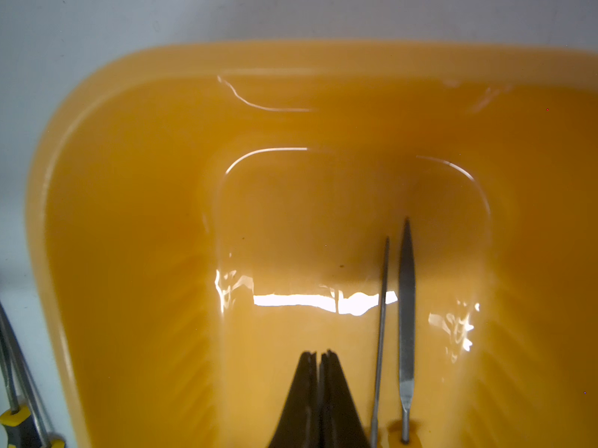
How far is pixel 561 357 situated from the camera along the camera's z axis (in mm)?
83

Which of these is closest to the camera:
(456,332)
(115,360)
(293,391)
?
(293,391)

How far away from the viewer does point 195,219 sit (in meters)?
0.123

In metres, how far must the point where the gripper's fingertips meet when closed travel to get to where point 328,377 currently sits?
0.019

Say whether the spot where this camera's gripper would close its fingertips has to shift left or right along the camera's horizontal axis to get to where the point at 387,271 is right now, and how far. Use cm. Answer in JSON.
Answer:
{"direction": "right", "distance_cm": 3.7}

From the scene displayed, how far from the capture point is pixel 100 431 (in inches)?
3.79

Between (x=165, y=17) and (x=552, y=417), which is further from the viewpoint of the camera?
(x=165, y=17)

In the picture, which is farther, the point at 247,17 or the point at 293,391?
the point at 247,17

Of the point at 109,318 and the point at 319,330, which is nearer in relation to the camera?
the point at 109,318

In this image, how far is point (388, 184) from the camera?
0.111m

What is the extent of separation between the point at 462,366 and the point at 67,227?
172 mm

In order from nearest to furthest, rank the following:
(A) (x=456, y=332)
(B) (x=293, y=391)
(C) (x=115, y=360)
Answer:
(B) (x=293, y=391), (C) (x=115, y=360), (A) (x=456, y=332)

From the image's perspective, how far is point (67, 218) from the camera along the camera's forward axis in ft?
0.234

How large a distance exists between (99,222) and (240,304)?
0.080 m

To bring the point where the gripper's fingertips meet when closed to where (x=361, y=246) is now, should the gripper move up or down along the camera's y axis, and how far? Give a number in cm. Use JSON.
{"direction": "up", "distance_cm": 4.0}

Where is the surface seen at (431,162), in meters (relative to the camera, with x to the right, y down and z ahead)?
(0.057, -0.025, 0.105)

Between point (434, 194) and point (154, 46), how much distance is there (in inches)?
5.49

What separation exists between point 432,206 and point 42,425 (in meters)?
0.309

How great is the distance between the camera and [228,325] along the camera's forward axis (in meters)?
0.146

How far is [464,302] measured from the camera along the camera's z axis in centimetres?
11.8

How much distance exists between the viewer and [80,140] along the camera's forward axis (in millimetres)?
64

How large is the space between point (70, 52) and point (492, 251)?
0.700 ft

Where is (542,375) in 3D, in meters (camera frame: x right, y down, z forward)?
(0.092, 0.053, 0.090)

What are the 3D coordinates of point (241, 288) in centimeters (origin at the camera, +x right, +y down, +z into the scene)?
(-3.0, 3.2, 13.8)

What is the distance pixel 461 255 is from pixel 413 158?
4.8 cm

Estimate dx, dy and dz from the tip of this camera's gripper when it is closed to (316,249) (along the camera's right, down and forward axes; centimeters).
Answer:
(0.3, -3.8, 3.0)

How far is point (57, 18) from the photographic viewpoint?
0.121 metres
